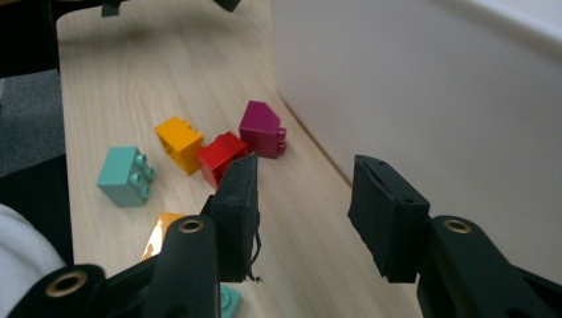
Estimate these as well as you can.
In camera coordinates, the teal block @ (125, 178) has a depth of 0.186 m.
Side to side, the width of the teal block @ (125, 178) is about 0.034 m.
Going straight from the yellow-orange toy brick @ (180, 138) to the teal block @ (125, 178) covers 0.045 m.
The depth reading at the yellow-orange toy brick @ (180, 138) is 0.207 m.
